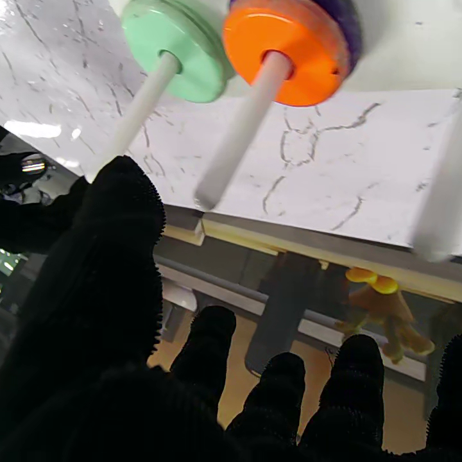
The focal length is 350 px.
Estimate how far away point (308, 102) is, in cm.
14.5
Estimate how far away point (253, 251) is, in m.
0.802
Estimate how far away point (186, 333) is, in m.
0.814
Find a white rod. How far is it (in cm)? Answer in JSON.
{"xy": [276, 66], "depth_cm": 12.7}
